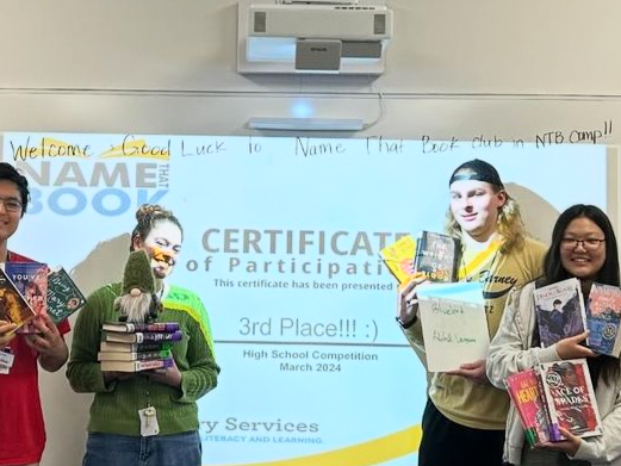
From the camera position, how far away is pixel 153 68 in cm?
389

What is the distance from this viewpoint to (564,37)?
3.95 metres

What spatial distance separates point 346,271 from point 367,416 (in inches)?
21.8

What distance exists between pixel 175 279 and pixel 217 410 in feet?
1.71

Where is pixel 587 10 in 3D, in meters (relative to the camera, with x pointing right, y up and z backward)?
(1.10, 0.88, -3.96)

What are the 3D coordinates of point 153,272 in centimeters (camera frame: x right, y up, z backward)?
(-53, -13, -338)

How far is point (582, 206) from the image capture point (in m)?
3.21

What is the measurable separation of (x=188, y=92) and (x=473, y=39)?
1.14m

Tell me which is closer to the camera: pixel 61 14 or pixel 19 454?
pixel 19 454

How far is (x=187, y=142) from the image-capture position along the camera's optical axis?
386cm

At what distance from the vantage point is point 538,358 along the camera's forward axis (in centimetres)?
315

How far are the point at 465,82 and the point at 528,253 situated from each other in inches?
29.8

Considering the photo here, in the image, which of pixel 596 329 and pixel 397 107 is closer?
pixel 596 329

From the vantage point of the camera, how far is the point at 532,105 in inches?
154

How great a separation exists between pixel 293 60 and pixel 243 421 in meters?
1.39

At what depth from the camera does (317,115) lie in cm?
389

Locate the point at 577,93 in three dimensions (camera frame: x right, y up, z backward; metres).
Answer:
(1.04, 0.55, -3.93)

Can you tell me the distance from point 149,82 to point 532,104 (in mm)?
1498

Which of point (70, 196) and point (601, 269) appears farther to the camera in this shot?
point (70, 196)

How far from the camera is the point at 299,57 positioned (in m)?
3.77

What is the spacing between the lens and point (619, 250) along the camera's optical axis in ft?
12.7
